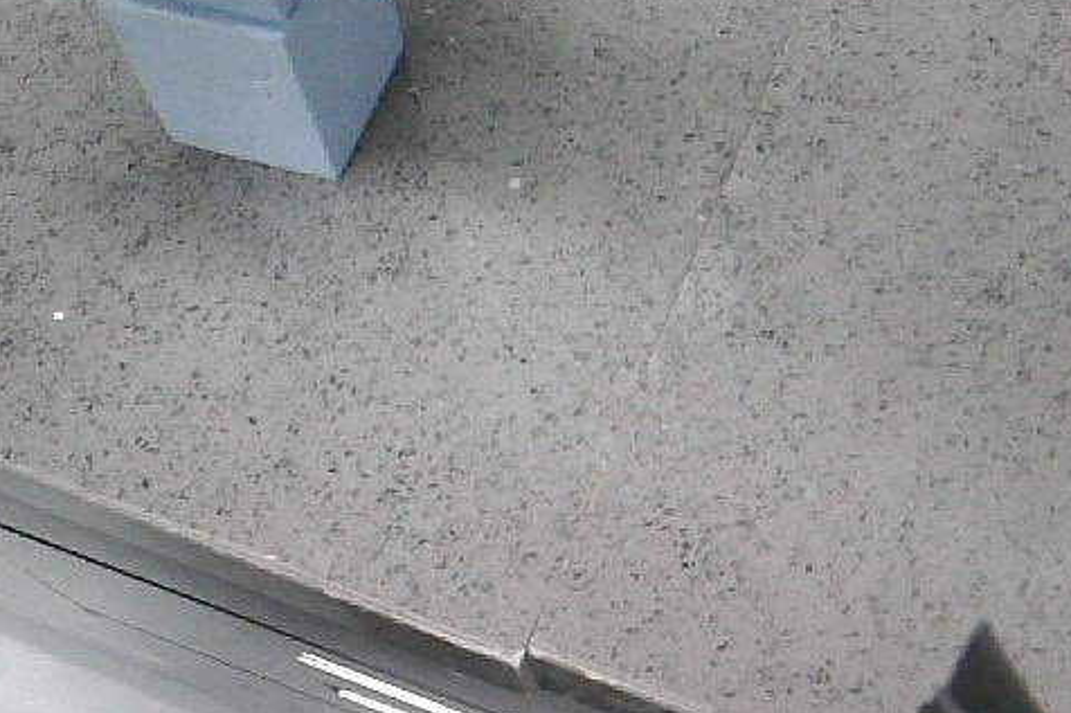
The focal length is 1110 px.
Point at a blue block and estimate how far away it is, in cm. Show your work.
Location: (282, 91)
Endpoints: (142, 82), (385, 82)
Apparent size = 385 - 142 = 243 px
Physical size ≈ 7.5 cm
Distance = focal length * physical size / apparent size = 1110 * 7.5 / 243 = 34.3 cm
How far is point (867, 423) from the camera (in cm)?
30.6
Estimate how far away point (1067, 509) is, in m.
0.290
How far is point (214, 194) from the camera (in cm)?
35.8
